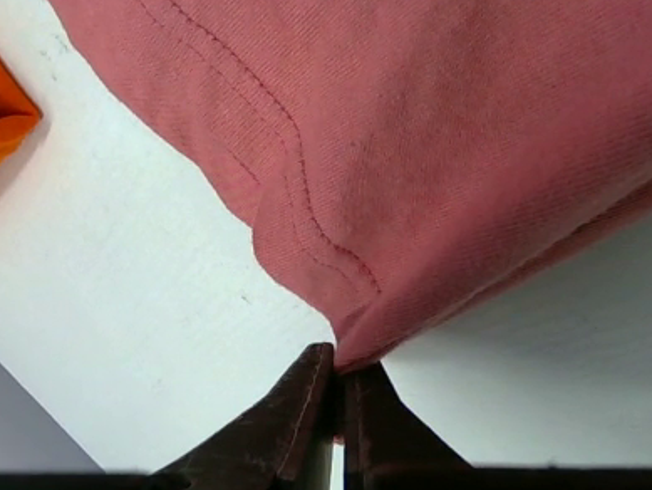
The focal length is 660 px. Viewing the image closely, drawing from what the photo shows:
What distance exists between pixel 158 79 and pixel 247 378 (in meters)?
0.10

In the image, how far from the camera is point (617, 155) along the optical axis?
0.09 meters

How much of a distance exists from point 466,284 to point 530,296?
0.057 feet

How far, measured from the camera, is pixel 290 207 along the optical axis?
0.488 ft

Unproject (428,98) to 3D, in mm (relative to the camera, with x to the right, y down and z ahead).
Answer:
(18, -26, 116)

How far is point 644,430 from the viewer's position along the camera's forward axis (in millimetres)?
129

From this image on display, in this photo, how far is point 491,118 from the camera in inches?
4.37

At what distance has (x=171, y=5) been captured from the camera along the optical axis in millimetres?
141

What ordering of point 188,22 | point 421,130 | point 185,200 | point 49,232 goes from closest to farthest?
1. point 421,130
2. point 188,22
3. point 185,200
4. point 49,232

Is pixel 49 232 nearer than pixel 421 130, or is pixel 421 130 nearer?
pixel 421 130

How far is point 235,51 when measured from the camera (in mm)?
138

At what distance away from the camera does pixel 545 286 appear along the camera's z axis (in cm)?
12.5

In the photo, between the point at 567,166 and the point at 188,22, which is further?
the point at 188,22

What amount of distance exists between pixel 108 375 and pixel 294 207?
16.9 centimetres

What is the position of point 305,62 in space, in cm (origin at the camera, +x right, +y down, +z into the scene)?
(-0.4, -3.5, 12.9)

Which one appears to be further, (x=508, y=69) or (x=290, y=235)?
(x=290, y=235)

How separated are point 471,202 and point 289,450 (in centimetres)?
5.7

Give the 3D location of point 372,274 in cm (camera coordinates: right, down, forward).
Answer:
(1.1, 0.7, 14.5)

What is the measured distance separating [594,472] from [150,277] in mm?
194

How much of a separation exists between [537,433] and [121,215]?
13.5 cm

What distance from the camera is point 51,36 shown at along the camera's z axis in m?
0.18

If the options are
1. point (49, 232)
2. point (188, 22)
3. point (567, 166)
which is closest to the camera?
point (567, 166)

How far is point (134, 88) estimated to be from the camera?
0.523 ft
